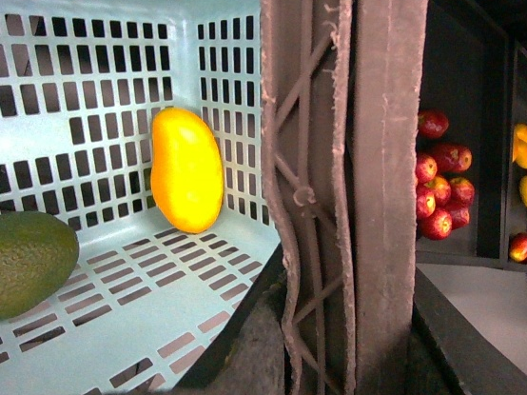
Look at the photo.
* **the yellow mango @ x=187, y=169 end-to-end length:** 0.105 metres.
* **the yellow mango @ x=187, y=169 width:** 0.059 metres.
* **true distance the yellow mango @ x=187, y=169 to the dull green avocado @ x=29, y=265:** 0.125 metres.
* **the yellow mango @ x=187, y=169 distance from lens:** 0.312 metres.
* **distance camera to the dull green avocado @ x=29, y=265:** 0.229 metres.
